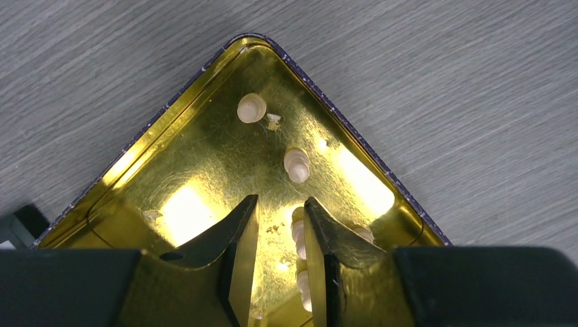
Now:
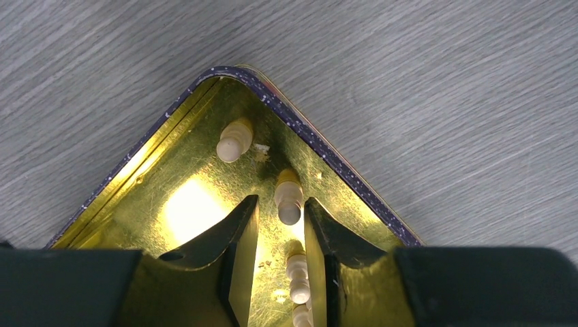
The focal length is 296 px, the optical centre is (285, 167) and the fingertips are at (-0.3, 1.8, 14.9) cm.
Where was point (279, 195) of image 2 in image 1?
[289, 158]
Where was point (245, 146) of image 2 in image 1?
[261, 110]
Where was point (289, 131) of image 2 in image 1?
[298, 103]
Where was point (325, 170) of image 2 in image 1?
[329, 140]
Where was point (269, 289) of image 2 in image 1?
[275, 254]
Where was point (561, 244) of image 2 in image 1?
[539, 215]
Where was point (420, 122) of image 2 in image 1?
[413, 99]
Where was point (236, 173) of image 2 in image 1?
[250, 140]
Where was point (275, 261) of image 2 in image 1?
[282, 226]
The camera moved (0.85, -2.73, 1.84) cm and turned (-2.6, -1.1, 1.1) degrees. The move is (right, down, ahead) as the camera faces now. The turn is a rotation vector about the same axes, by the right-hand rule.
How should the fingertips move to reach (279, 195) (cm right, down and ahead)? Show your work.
Same point in image 1: (289, 158)
Lens distortion: small
Corrected for the turn = (289, 158) rotated by (2.6, 1.1, -1.1) degrees = (294, 144)
Disparity in y = 144 - 195 = -51 px
Pixels from centre = 144 - 167 = -23 px
Depth = (focal length · move down - pixels from centre · move ahead) / disparity = (296 · (-2.73) - (-23) · 1.84) / (-51) = (-808.08 - (-42.32)) / (-51) = -765.76 / (-51) = 15.0 cm
Right of the camera = (x - centre x) · depth / focal length = (279 - 285) · 15.0 / 296 = -0.3 cm
Down from the camera = (y - centre y) · depth / focal length = (195 - 167) · 15.0 / 296 = 1.4 cm
Offset = (right, down, depth) - fingertips = (-0.3, 1.4, 15.0) - (-0.3, 1.8, 14.9) = (0.0, -0.4, 0.1) cm
Is that point where the fingertips would close? yes
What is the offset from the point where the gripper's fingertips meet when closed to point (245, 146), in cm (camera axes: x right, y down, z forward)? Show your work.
Same point in image 1: (261, 110)
Lens distortion: small
Corrected for the turn = (261, 110) rotated by (2.6, 1.1, -1.1) degrees = (265, 96)
Disparity in y = 96 - 146 = -50 px
Pixels from centre = 96 - 167 = -71 px
Depth = (focal length · move down - pixels from centre · move ahead) / disparity = (296 · (-2.73) - (-71) · 1.84) / (-50) = (-808.08 - (-130.64)) / (-50) = -677.44 / (-50) = 13.5 cm
Right of the camera = (x - centre x) · depth / focal length = (245 - 285) · 13.5 / 296 = -1.8 cm
Down from the camera = (y - centre y) · depth / focal length = (146 - 167) · 13.5 / 296 = -1.0 cm
Offset = (right, down, depth) - fingertips = (-1.8, -1.0, 13.5) - (-0.3, 1.8, 14.9) = (-1.5, -2.8, -1.4) cm
Is that point where the fingertips would close? no
